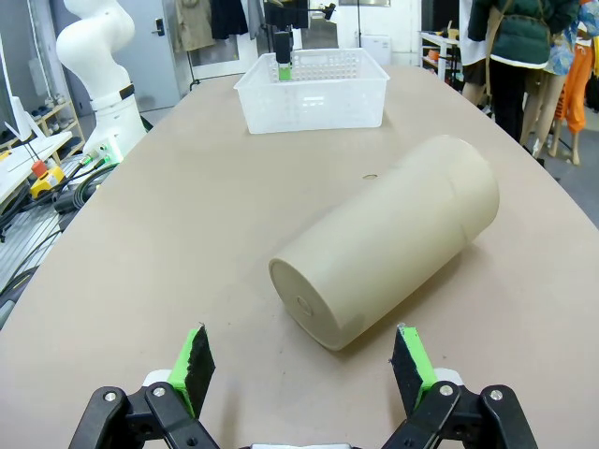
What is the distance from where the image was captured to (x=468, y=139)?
415 millimetres

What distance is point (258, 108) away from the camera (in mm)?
443

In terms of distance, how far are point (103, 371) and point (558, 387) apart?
0.987ft

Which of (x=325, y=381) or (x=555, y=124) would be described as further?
(x=555, y=124)

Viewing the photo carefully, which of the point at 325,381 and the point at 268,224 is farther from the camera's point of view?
the point at 268,224

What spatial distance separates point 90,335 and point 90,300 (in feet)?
0.13

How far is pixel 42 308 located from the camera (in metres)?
0.24

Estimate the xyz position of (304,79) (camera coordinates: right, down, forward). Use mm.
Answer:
(8, -327, 662)

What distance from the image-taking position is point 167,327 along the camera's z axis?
223mm

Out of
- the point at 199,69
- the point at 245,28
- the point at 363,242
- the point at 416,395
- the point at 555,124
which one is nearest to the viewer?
the point at 416,395

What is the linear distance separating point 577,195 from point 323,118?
2.21 meters

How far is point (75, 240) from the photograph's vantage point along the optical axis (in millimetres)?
314

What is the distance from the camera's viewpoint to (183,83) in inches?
133.83

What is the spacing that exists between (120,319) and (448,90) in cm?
68.1

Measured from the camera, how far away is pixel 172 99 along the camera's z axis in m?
3.36

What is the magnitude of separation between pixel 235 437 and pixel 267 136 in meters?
0.40

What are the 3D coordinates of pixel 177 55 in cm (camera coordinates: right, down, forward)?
(-135.8, -198.2, 320.0)

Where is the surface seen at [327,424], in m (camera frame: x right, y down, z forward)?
(0.014, 0.102, 0.165)

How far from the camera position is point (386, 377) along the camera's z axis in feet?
0.60

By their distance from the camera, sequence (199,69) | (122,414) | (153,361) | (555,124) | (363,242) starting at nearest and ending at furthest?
(122,414)
(363,242)
(153,361)
(555,124)
(199,69)

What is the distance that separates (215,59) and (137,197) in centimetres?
367.2

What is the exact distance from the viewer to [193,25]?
2.99 m

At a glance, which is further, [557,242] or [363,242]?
[557,242]
